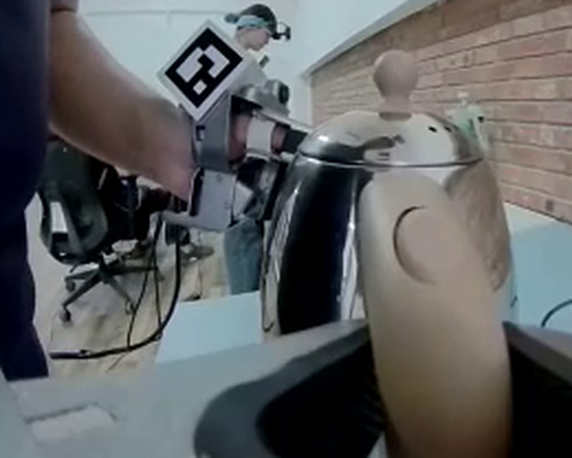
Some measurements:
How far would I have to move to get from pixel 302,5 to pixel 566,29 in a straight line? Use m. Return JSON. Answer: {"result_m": 2.958}
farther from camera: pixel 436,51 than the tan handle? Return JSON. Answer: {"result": true}
